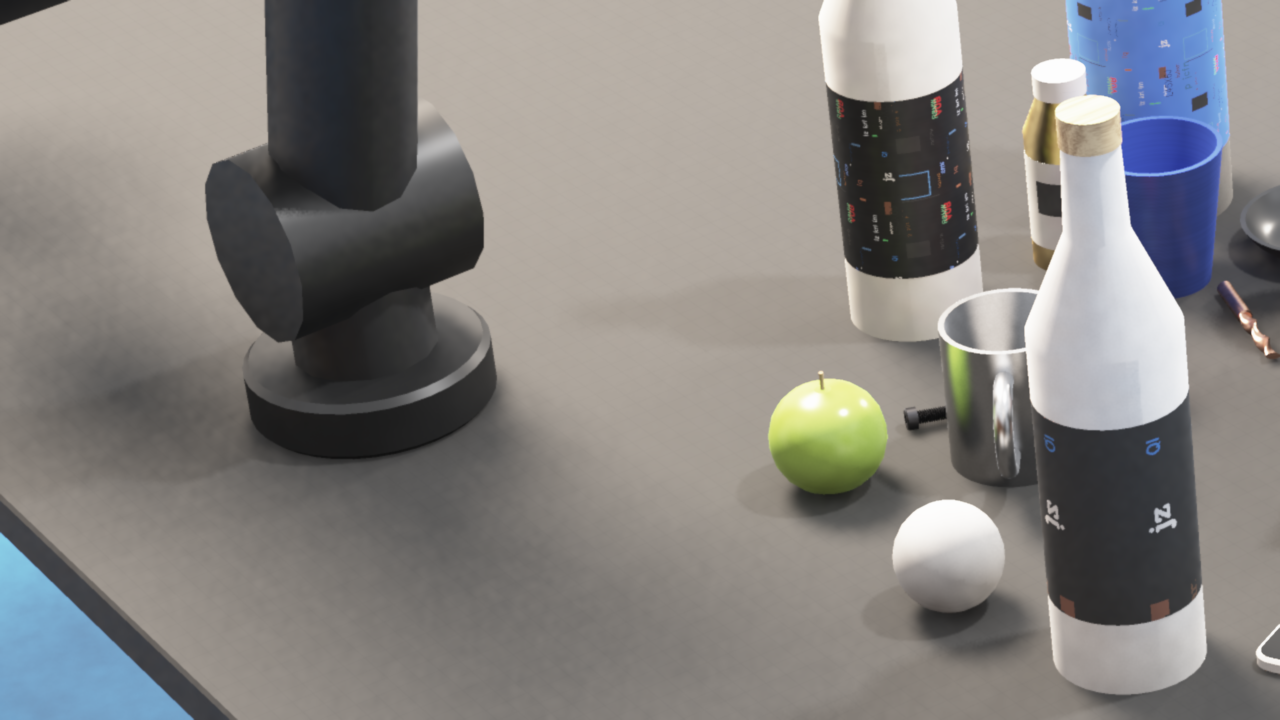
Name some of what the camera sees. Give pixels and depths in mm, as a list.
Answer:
- mug (989, 387): 2501 mm

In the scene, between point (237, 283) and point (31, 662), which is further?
point (31, 662)

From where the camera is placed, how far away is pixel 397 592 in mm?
2506

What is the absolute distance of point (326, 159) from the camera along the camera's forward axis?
2559mm

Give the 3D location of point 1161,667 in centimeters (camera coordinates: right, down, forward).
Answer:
(25.5, 15.0, 233.7)

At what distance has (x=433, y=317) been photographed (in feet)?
8.73

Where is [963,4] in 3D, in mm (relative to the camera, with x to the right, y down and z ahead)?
(207, -228, 3062)

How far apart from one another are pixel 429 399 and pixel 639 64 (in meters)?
0.48

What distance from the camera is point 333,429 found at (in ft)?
8.61

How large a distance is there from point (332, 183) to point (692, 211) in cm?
34.4

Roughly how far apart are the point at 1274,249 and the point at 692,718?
1.695 ft

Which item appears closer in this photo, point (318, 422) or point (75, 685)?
point (318, 422)

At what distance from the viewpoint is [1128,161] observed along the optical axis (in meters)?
2.71

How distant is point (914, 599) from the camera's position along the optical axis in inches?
95.04

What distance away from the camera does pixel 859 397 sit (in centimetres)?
252.3

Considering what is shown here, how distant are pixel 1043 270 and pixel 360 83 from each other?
0.44 m

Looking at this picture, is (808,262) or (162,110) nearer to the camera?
(808,262)

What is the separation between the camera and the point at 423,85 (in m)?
3.05
